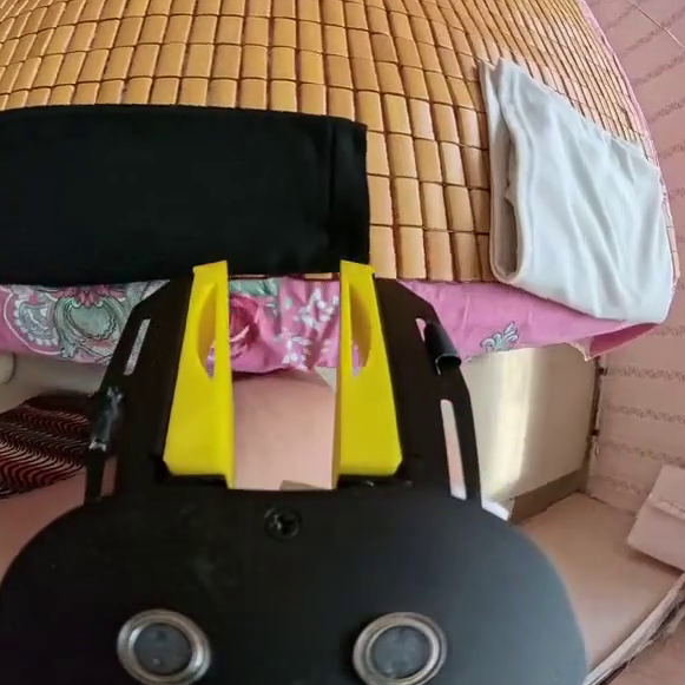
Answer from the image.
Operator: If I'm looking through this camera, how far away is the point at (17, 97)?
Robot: Close to 13.3cm.
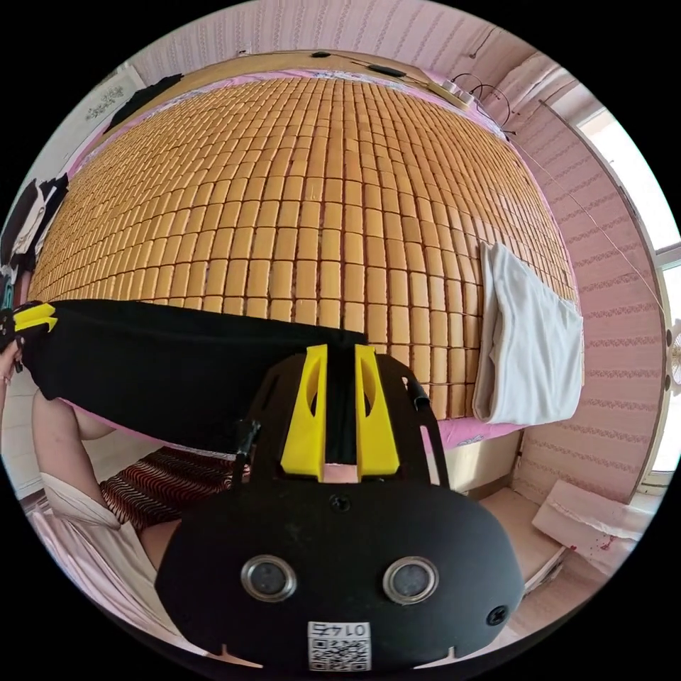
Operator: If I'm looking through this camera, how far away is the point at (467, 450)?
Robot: Close to 81.6cm.
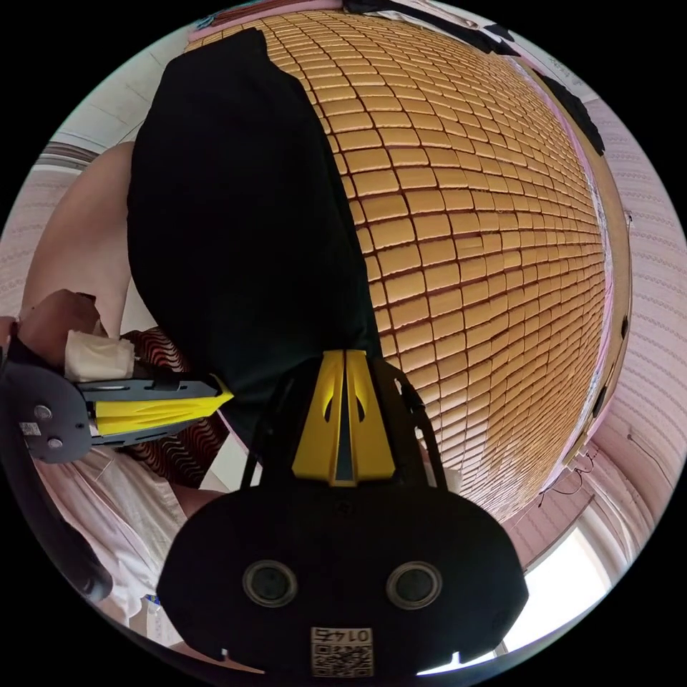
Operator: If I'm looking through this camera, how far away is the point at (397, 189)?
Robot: Close to 14.1cm.
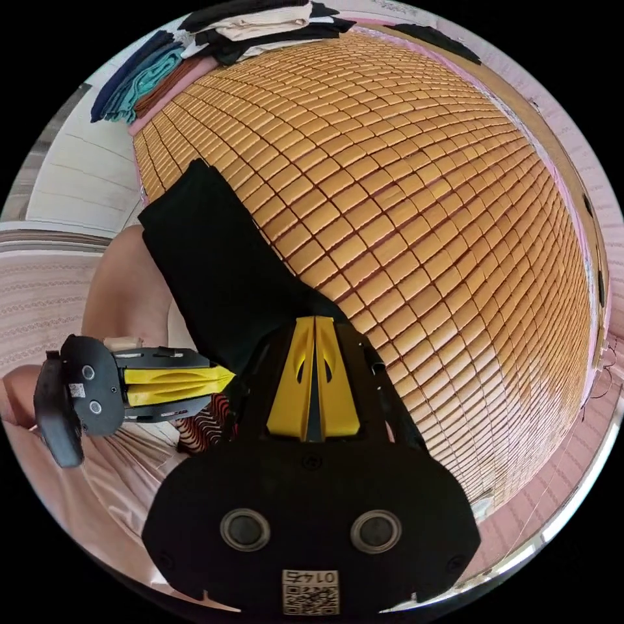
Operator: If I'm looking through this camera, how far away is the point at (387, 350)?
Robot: Close to 19.9cm.
